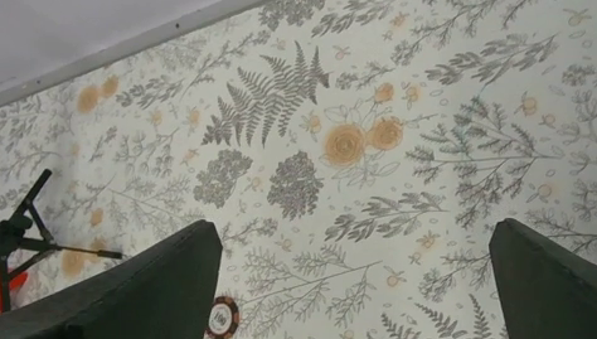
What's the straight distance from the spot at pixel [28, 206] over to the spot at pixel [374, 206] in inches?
16.7

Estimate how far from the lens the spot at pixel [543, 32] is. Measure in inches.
16.1

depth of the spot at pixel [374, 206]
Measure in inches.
17.8

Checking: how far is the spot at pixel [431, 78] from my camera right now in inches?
17.8

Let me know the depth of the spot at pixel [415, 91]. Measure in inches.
18.0

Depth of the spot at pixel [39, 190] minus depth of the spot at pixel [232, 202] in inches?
7.0

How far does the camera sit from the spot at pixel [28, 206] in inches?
25.8

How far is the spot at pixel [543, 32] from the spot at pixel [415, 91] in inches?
4.4

